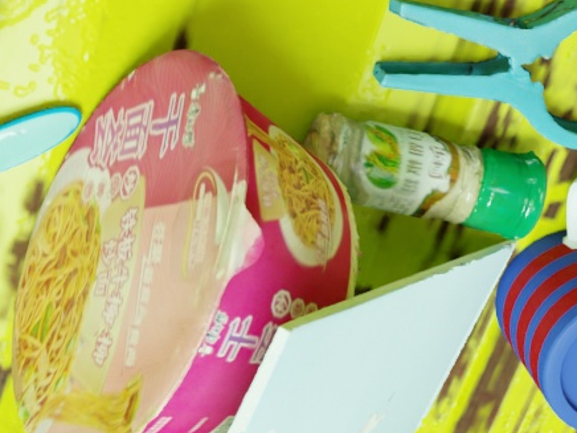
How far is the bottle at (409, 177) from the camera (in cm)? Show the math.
Endpoints: (304, 144), (546, 194)
Physical span: about 11.5 cm
Apparent span = sqrt((546 - 304)^2 + (194 - 144)^2) = 247 px
Focal length: about 1210 px
Distance = focal length * physical span / apparent span = 1210 * 11.5 / 247 = 56.3 cm
